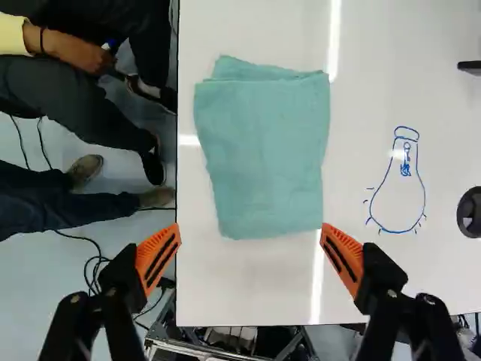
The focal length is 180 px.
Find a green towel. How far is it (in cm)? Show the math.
Position in the image: (261, 116)
Edges: (252, 237), (265, 66)
Apparent size = sqrt((265 - 252)**2 + (237 - 66)**2) = 171 px
Actual size ~ 24.3 cm
Depth = focal length * actual size / apparent size = 180 * 24.3 / 171 = 25.6 cm
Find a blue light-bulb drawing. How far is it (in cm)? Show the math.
Position in the image: (396, 203)
Edges: (392, 145), (395, 233)
Apparent size = sqrt((395 - 392)**2 + (233 - 145)**2) = 88 px
Actual size ~ 13.9 cm
Depth = focal length * actual size / apparent size = 180 * 13.9 / 88 = 28.4 cm
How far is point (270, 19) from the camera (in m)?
0.26
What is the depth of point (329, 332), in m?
1.05
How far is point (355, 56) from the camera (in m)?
0.27
